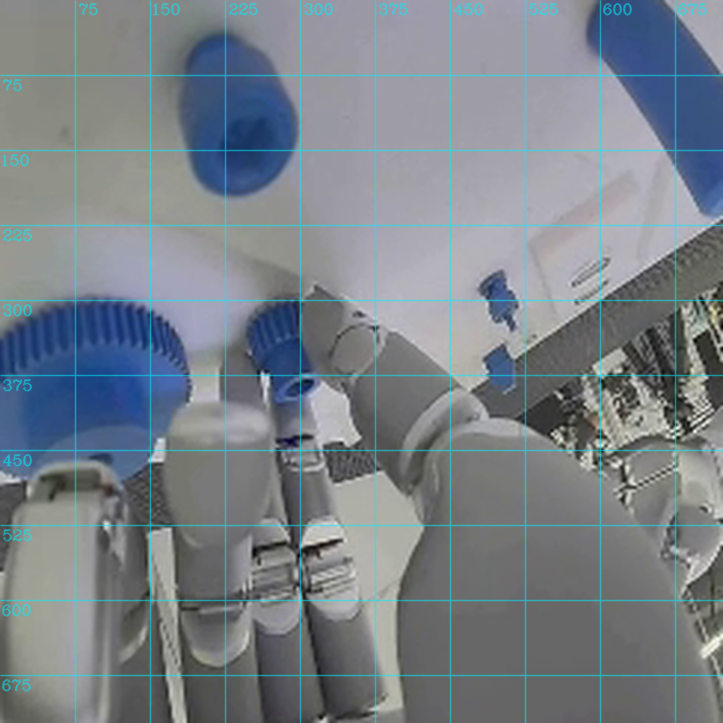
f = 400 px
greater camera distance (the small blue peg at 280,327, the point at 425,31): the small blue peg at 280,327
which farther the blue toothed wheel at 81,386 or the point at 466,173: the point at 466,173
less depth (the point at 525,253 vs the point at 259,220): the point at 259,220
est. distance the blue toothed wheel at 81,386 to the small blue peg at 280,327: 5.9 centimeters
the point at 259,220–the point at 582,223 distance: 13.4 centimeters
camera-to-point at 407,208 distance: 11.1 centimeters
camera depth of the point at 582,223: 15.5 centimeters
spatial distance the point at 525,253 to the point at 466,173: 7.9 centimeters
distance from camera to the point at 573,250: 17.1 centimeters
